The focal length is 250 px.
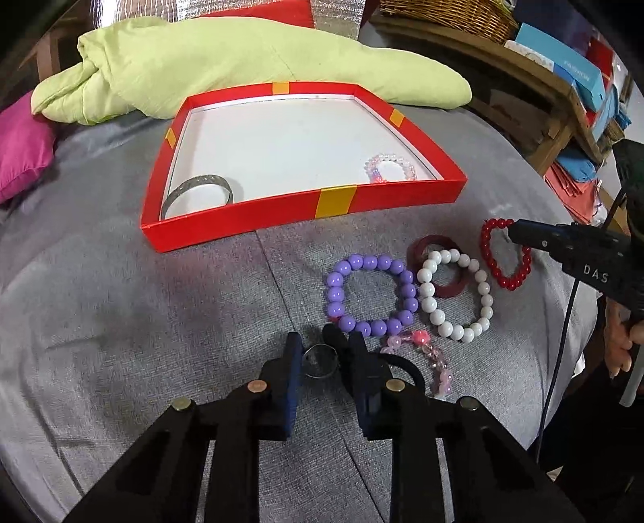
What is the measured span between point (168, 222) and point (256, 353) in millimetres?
98

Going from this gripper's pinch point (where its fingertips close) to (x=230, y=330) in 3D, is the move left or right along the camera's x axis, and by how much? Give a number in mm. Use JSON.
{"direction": "left", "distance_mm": 51}

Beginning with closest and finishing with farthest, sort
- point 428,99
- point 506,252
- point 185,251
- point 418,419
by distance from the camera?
point 418,419 < point 185,251 < point 506,252 < point 428,99

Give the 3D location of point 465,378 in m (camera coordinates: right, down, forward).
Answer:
(0.090, 0.064, 0.126)

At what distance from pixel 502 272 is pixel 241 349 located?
0.685ft

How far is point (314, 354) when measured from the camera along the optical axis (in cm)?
12.7

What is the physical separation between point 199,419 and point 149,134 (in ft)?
1.239

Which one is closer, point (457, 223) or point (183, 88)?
point (457, 223)

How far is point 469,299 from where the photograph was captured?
15.4 centimetres

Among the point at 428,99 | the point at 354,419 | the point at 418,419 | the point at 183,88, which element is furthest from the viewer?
the point at 428,99

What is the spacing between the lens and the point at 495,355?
135 mm

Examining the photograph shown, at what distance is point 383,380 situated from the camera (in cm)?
8.2

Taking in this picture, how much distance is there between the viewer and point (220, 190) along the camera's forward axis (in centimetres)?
18.0

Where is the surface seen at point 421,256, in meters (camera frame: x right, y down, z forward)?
(0.070, -0.014, 0.165)

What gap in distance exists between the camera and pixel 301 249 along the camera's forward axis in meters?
0.162

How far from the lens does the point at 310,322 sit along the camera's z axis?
0.136 m

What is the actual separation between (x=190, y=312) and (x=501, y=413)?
0.699 feet

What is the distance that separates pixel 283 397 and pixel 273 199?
4.56 inches

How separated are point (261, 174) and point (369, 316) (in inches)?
5.75

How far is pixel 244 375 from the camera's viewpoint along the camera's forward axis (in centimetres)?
11.7

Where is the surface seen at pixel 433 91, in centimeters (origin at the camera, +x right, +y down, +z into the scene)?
(22.2, -36.7, 35.1)

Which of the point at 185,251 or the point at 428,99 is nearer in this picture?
the point at 185,251

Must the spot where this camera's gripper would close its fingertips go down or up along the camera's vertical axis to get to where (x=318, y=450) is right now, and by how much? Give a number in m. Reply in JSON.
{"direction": "down", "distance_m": 0.053}

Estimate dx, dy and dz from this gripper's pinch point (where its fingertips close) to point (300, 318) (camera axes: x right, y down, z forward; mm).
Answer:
(-12, -11, 6)

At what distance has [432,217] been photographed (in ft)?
0.632

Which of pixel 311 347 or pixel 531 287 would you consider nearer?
pixel 311 347

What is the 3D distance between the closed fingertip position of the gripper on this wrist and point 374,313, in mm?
37
